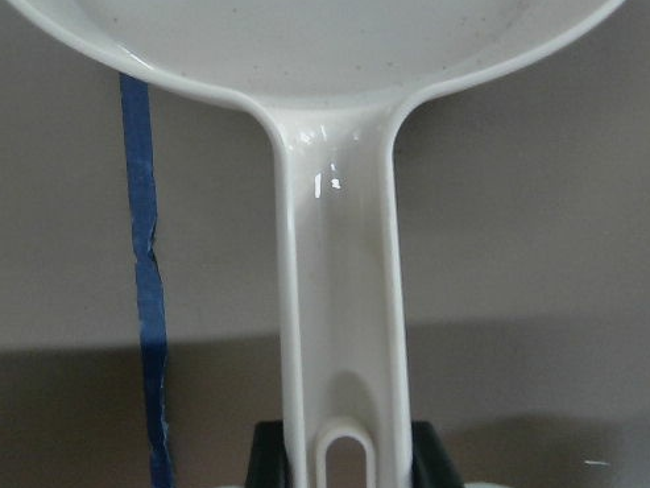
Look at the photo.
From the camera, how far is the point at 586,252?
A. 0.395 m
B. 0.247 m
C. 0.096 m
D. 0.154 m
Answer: B
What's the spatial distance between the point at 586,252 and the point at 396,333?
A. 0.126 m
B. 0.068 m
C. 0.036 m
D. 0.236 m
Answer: A
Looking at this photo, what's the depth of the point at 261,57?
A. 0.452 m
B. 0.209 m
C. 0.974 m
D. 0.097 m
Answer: B
